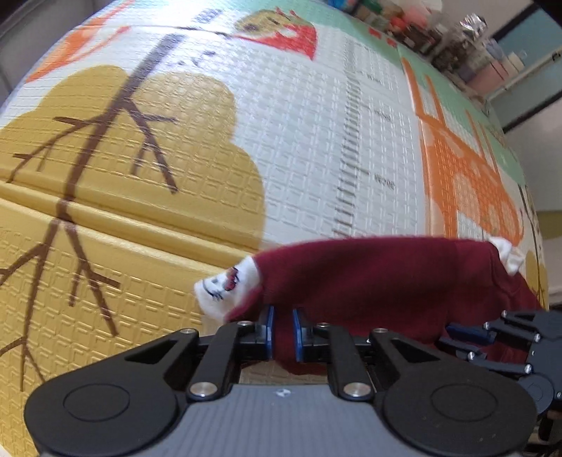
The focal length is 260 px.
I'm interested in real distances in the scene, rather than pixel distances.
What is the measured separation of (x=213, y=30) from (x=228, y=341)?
398mm

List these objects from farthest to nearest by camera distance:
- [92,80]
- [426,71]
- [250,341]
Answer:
[426,71]
[92,80]
[250,341]

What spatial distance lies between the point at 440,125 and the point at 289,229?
14.39 inches

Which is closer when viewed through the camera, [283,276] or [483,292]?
[283,276]

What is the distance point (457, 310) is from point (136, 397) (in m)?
0.277

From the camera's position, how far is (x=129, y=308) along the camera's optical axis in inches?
6.55

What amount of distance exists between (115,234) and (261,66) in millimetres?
253

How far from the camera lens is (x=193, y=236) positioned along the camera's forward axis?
19.6 cm

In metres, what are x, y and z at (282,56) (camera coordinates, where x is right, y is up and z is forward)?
(0.001, 0.258, 0.284)

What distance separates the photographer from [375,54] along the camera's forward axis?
0.376 m

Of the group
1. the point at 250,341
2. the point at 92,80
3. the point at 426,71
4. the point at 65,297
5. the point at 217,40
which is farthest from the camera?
the point at 426,71

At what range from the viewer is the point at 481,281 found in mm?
236

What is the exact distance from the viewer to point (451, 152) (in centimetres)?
34.1

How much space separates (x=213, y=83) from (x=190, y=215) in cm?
15.9

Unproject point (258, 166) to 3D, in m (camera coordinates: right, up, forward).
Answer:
(-0.021, 0.072, 0.224)

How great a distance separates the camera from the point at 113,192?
18.3 cm

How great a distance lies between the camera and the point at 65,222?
165 millimetres

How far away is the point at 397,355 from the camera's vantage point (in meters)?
0.074

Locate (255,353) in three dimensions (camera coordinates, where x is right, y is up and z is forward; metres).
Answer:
(-0.010, -0.040, 0.095)

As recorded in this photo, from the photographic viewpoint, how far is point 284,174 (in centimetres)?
23.0

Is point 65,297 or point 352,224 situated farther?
point 352,224

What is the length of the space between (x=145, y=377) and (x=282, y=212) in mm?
177

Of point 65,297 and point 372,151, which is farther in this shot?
point 372,151
